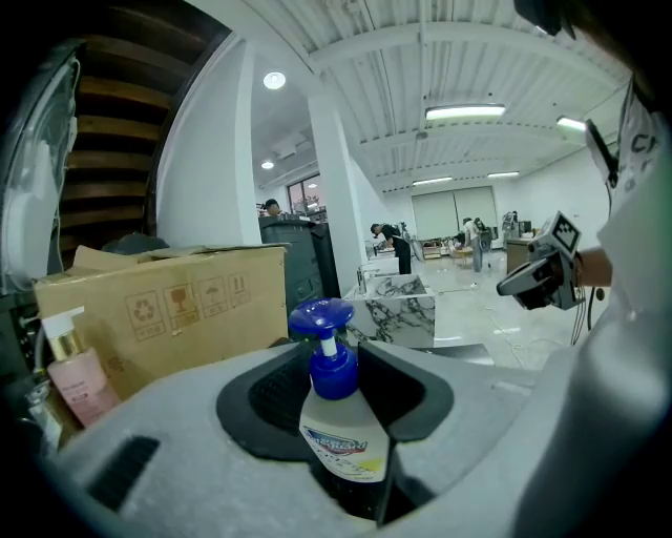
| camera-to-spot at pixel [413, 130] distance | 2168mm |
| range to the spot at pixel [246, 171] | 584mm |
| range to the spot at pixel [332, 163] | 1237mm |
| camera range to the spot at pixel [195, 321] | 213mm |
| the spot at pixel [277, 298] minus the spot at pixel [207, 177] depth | -197mm |
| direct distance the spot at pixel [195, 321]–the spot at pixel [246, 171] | 645mm |
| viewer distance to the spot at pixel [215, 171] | 586mm |
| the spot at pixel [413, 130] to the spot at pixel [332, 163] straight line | 2277mm |
